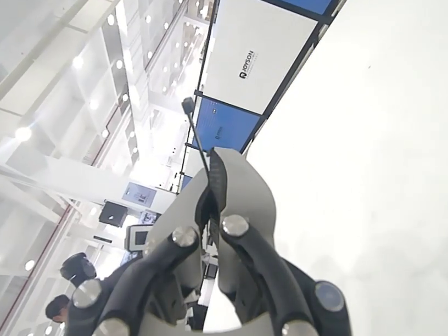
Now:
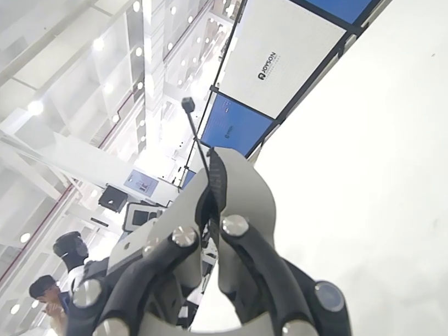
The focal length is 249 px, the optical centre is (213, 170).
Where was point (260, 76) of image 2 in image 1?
[241, 75]
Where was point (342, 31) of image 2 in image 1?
[314, 23]
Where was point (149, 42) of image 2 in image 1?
[128, 53]
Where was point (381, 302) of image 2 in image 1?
[348, 283]
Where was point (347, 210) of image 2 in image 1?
[320, 206]
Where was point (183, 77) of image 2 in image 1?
[167, 84]
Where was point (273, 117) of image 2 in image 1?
[260, 113]
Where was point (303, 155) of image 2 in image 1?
[283, 156]
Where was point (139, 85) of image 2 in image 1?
[124, 97]
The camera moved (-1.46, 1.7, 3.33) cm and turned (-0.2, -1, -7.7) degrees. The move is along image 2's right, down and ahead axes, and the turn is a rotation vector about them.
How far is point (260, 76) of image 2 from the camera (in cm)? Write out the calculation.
In image 1: (241, 75)
Lens distortion: small
With the camera's turn undone = (241, 75) rotated by (0.2, 1, 7.7) degrees = (258, 79)
Disparity in y = 79 - 76 = 3 px, too small to triangulate
Depth ≈ 293.2 cm
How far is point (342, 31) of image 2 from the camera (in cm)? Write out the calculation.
In image 1: (314, 23)
Lens distortion: small
With the camera's turn undone = (314, 23) rotated by (0.2, 1, 7.7) degrees = (338, 36)
Disparity in y = 36 - 31 = 5 px, too small to triangulate
Depth ≈ 227.0 cm
